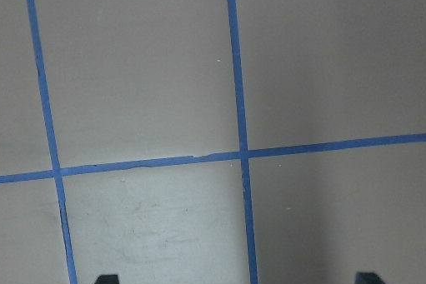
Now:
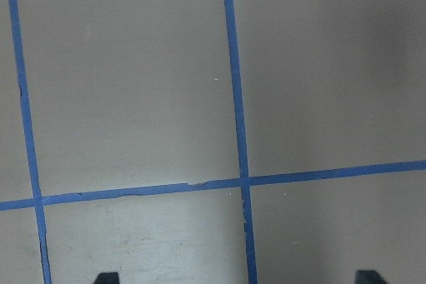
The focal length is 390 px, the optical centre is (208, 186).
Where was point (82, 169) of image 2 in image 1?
[96, 143]
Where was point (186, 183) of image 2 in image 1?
[191, 156]
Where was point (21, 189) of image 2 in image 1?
[41, 161]
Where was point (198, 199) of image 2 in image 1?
[202, 170]
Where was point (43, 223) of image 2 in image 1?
[63, 192]
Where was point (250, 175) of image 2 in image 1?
[249, 148]
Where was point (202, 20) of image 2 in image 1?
[206, 4]
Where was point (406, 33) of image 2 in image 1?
[392, 18]
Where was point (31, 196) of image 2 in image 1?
[50, 168]
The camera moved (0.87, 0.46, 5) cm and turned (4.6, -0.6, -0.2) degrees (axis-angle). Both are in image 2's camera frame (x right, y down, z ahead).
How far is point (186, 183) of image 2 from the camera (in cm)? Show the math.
Same point in image 1: (191, 156)
Lens distortion: small
Without the rotation = (191, 156) rotated by (-4.6, 0.6, 0.2) degrees = (195, 187)
Parallax in x = 195 - 186 = 9 px, too small to triangulate
Estimated depth ≈ 44.0 cm
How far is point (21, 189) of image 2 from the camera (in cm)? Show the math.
Same point in image 1: (41, 161)
Lens distortion: small
Without the rotation = (41, 161) rotated by (-4.6, 0.6, 0.2) degrees = (46, 192)
Parallax in x = 46 - 21 = 25 px
Pixels from centre = 46 - 208 = -162 px
Depth = (focal length × move right - pixels from centre × move ahead) / parallax = (390 × 0.87 - (-162) × 5) / 25 = (339.3 - (-810)) / 25 = 1149.3 / 25 = 46.0 cm
